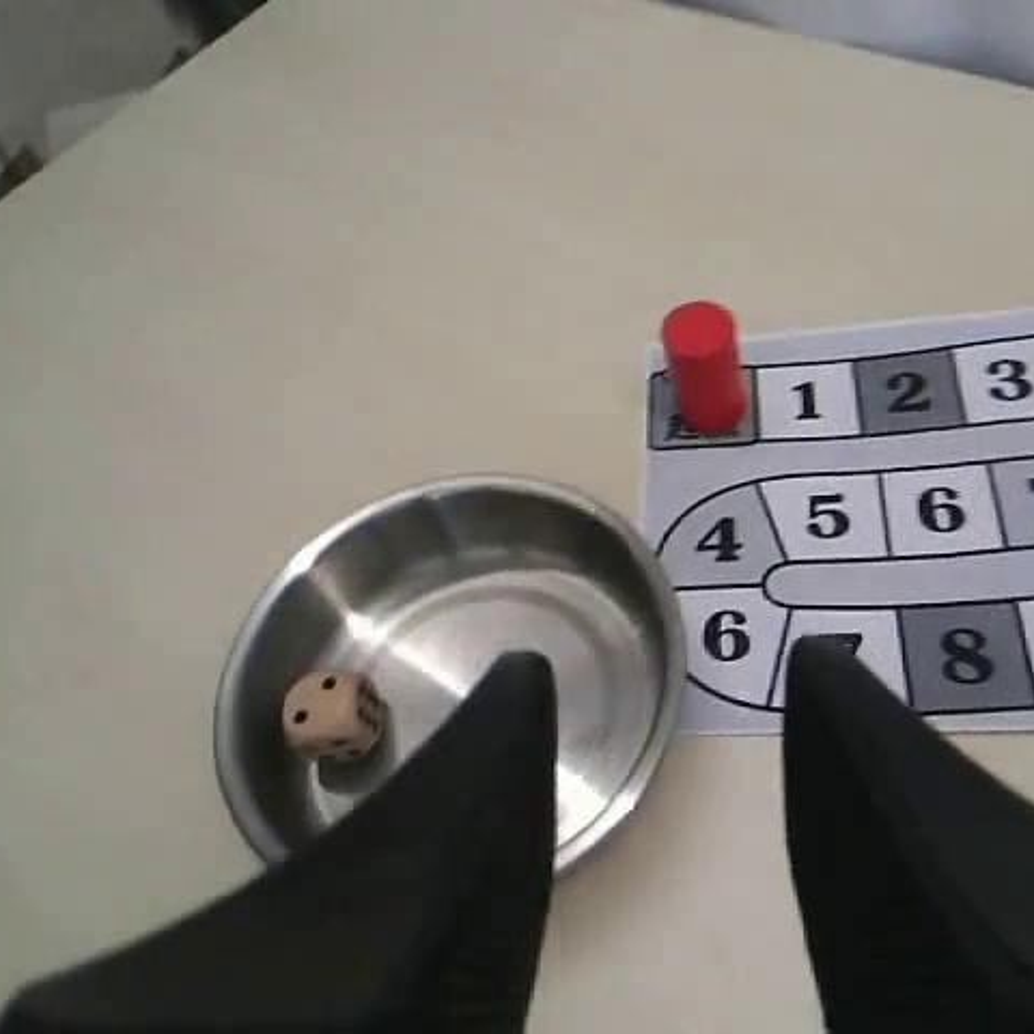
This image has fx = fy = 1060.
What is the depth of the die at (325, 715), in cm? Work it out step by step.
Real size ≈ 3.8 cm
Edges: (282, 712), (381, 719)
Apparent size = sqrt((381 - 282)^2 + (719 - 712)^2) = 99 px
Depth = focal length * real size / apparent size = 1060 * 3.8 / 99 = 40.7 cm
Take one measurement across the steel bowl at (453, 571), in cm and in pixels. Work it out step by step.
Real size ≈ 18.2 cm
Edges: (226, 662), (683, 679)
Apparent size = sqrt((683 - 226)^2 + (679 - 662)^2) = 457 px
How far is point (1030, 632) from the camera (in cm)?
41.7
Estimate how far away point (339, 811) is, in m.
0.414
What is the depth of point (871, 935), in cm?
8.4
